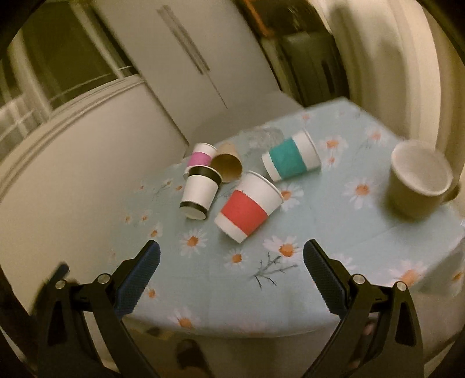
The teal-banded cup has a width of 0.064 meters.
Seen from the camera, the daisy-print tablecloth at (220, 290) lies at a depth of 0.225 meters.
